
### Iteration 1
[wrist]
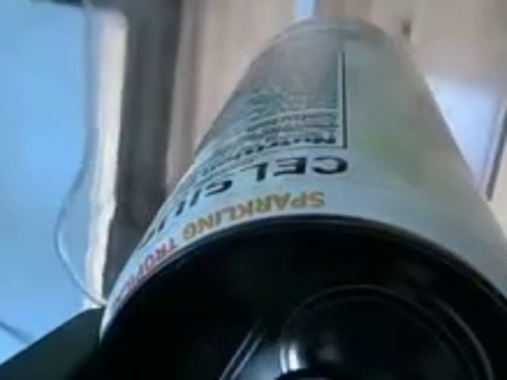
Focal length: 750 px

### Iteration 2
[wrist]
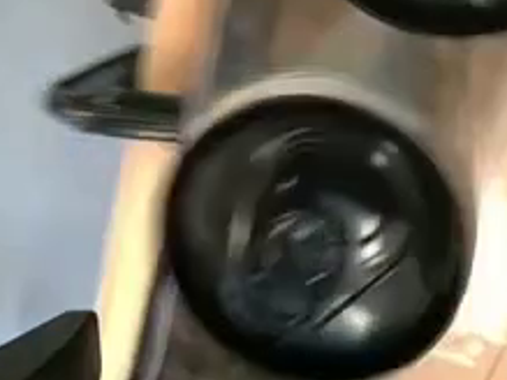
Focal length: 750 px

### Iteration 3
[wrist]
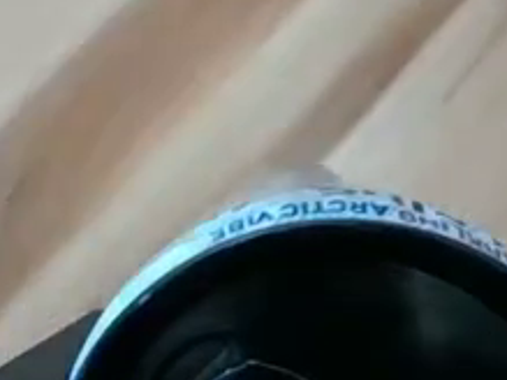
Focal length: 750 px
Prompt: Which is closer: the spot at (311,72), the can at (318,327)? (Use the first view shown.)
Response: The can at (318,327).

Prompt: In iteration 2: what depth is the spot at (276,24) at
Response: About 0.271m.

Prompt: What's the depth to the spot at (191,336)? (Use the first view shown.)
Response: About 0.083m.

